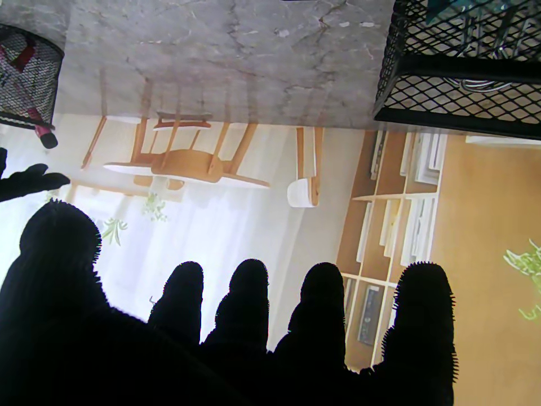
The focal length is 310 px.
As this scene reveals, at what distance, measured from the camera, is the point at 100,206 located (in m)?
0.65

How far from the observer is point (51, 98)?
1.172 ft

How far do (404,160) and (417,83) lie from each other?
16.6 centimetres

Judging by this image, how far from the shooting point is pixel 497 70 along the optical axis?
0.312 feet

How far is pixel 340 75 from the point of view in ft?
1.06

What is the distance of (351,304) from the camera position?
431mm

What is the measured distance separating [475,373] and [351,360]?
13.9 cm

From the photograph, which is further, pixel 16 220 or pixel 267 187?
pixel 16 220

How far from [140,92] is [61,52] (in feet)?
0.43

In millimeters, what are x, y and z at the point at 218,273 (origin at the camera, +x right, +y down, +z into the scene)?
(-86, 114, 494)

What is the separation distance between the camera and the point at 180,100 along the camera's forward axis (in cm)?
48.3

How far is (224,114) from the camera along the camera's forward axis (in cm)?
52.8

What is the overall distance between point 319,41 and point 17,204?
0.84 meters

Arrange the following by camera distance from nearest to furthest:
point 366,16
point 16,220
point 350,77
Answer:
point 366,16, point 350,77, point 16,220

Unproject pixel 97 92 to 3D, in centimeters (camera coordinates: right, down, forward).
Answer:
(-30.5, -19.4, 51.1)

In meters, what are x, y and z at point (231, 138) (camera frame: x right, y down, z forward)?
(-0.073, -0.119, 0.565)

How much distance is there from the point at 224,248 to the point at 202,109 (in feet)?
0.78

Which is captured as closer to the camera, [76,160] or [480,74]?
[480,74]

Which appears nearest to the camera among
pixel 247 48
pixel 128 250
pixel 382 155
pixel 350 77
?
pixel 247 48

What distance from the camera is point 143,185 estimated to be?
60.8 centimetres

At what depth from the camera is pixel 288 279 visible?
46.2cm

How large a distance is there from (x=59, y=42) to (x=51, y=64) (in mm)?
36

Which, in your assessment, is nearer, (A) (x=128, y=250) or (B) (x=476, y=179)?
(B) (x=476, y=179)
